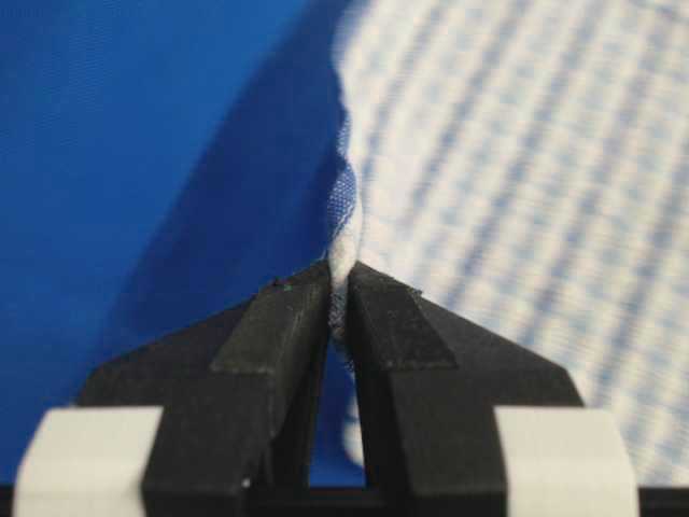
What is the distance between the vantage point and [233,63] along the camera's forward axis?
0.788 feet

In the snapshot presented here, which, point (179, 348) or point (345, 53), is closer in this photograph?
point (179, 348)

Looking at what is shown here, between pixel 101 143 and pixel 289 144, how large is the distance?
0.062 meters

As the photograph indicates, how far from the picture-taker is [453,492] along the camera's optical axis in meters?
0.074

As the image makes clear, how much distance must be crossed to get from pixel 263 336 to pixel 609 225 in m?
0.156

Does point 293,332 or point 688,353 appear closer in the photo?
point 293,332

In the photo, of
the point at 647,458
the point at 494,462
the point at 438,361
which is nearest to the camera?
the point at 494,462

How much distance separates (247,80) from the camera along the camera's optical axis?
23.8 cm

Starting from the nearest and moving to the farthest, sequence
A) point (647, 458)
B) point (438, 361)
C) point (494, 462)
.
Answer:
point (494, 462) < point (438, 361) < point (647, 458)

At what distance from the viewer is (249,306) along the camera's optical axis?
0.123 meters

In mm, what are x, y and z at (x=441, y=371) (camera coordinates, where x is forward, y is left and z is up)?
(93, -15, -16)

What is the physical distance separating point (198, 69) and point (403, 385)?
0.178 metres

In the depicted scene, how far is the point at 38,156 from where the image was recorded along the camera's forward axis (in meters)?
0.224

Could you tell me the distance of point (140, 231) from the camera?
0.218 meters

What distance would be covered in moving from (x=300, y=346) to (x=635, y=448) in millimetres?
137

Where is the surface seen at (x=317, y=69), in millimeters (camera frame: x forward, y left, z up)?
(241, 5, 65)

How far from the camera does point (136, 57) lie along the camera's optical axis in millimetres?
239

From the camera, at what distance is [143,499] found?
0.071 metres

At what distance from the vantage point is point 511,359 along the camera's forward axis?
97 mm

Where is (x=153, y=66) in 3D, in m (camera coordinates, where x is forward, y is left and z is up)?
(0.238, 0.062, 0.066)

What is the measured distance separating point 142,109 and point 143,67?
0.017 metres

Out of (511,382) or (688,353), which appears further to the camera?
(688,353)

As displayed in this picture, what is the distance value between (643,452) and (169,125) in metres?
0.180
